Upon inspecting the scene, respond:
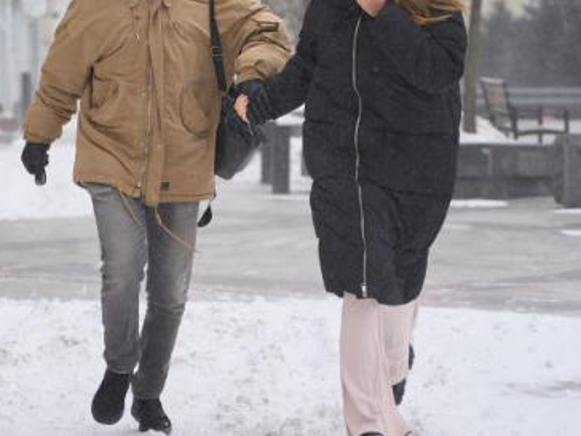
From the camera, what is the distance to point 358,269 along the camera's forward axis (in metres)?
4.53

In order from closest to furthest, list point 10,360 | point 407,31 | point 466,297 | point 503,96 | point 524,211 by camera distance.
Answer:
point 407,31 < point 10,360 < point 466,297 < point 524,211 < point 503,96

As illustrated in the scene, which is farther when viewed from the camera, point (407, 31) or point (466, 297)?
point (466, 297)

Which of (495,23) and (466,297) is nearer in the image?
(466,297)

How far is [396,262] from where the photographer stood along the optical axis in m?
4.59

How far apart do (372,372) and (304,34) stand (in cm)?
106

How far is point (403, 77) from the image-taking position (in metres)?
4.42

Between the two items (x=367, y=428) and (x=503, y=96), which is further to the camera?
(x=503, y=96)

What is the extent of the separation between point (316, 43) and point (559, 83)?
30.0m

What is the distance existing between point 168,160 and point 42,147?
44 centimetres

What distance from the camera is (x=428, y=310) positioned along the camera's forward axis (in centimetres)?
793

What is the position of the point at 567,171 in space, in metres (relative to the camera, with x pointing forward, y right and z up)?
(16.04, 2.93, 0.50)

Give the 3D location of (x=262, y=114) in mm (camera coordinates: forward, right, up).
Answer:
(4573, -86, 321)

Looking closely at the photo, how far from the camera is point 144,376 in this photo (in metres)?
4.98

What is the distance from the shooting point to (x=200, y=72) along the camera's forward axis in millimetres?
4872

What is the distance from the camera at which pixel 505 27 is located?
4460 cm

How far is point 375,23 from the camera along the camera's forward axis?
4.36 metres

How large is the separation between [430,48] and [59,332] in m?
3.18

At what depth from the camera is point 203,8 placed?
4.89 m

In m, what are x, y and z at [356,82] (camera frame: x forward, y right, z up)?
(4.47, 0.20, 0.41)

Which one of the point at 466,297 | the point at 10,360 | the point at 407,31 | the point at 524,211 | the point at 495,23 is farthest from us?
the point at 495,23

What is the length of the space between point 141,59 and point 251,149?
0.47 m

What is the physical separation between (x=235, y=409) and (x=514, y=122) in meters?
16.3
